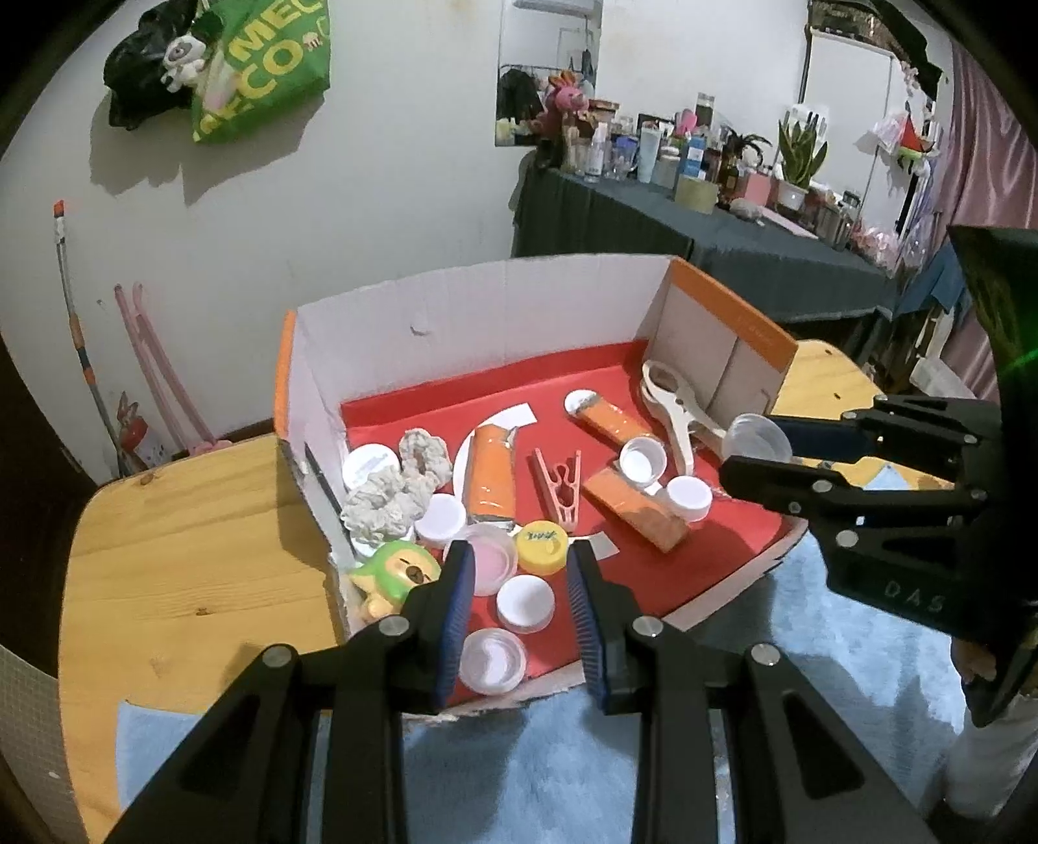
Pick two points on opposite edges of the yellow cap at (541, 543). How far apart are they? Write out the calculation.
True size ≈ 3.0 cm
Edge pixels: (538, 520), (547, 575)
Size in the image = √((547 - 538)² + (575 - 520)²) = 56 px
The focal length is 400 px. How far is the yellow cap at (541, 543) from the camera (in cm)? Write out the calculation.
Distance from the camera = focal length · true size / size in the image = 400 · 3.0 / 56 = 21.4 cm
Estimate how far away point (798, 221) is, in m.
0.822
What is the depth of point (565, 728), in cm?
15.0
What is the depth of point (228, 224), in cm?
64.0
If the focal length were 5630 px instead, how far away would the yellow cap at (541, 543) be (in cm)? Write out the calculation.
Distance from the camera = focal length · true size / size in the image = 5630 · 3.0 / 56 = 301.6 cm
